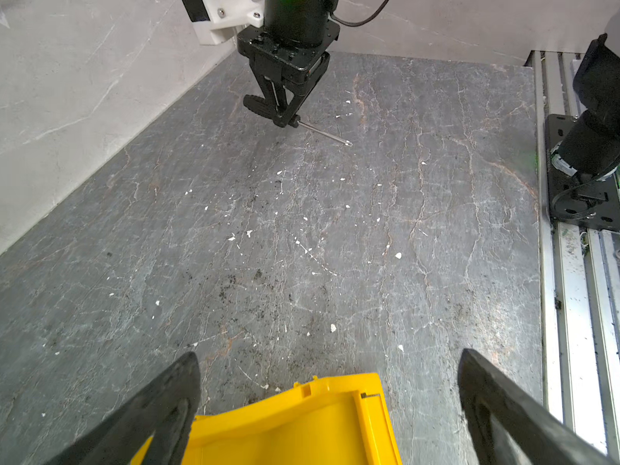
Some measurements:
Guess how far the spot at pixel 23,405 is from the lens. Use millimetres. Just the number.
311
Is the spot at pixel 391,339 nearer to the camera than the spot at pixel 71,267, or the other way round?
spot at pixel 391,339
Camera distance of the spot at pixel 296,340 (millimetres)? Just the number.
290
